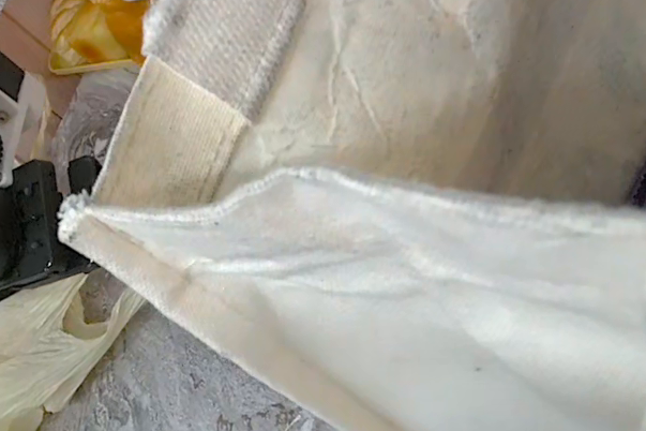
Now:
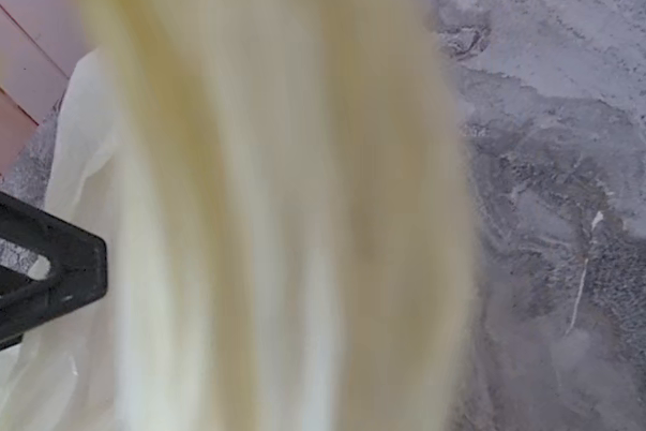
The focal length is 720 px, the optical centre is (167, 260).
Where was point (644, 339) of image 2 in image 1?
hidden
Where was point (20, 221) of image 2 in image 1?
moved
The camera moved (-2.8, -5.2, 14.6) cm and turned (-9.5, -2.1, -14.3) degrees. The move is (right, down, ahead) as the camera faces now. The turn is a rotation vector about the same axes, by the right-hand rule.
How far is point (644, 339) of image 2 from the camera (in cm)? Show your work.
In image 1: hidden, so can't triangulate
Estimated depth: about 25.3 cm
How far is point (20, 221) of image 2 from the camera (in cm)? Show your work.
In image 1: it moved, so can't triangulate
Estimated depth: about 17.5 cm
